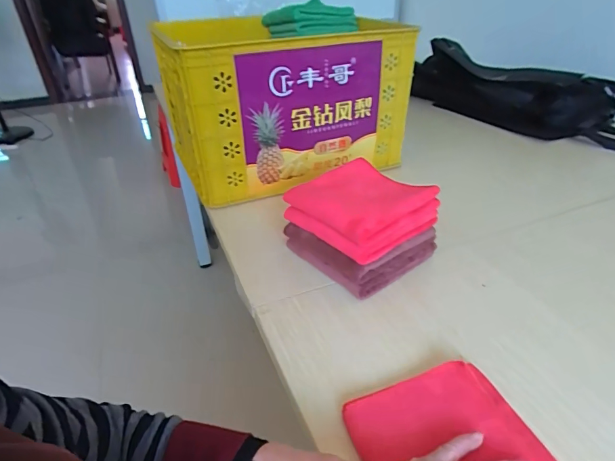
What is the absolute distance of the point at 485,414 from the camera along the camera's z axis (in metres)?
0.385

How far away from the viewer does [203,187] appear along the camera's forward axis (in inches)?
29.70

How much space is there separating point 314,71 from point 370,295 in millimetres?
404

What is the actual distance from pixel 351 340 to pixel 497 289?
0.758ft

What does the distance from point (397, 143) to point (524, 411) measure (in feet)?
2.039

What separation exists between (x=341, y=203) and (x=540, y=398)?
321 mm

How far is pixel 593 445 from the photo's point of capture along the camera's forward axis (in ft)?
1.244

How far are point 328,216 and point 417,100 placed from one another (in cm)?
93.2

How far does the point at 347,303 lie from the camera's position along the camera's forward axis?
1.781 ft

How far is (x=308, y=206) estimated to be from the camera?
1.883 ft

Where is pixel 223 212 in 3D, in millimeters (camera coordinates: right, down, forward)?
(-162, -35, 775)

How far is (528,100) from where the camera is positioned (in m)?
1.150

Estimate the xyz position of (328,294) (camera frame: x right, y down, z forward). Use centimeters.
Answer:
(3.0, 9.0, 55.9)

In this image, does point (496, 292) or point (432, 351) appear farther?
point (496, 292)

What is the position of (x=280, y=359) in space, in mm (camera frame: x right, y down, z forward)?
(-32, 152, 473)

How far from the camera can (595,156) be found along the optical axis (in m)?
0.965

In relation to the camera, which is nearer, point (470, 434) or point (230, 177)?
point (470, 434)

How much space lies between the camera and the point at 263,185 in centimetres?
79.8

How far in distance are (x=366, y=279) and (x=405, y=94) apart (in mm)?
518

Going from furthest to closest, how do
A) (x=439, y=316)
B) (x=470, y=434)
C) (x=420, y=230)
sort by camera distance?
1. (x=420, y=230)
2. (x=439, y=316)
3. (x=470, y=434)

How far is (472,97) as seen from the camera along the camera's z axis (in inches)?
48.46

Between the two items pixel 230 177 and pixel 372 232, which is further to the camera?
pixel 230 177

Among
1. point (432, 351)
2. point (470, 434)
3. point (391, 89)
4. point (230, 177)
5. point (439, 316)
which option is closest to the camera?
point (470, 434)
